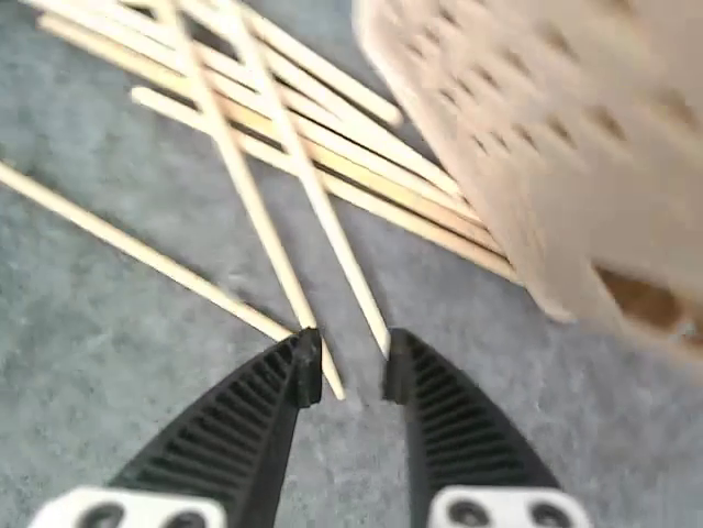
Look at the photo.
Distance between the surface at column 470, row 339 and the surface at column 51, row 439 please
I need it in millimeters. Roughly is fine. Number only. 174
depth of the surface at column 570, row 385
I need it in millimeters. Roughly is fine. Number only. 211
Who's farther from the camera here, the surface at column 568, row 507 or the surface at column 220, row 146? surface at column 220, row 146
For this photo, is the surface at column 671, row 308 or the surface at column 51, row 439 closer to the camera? surface at column 671, row 308
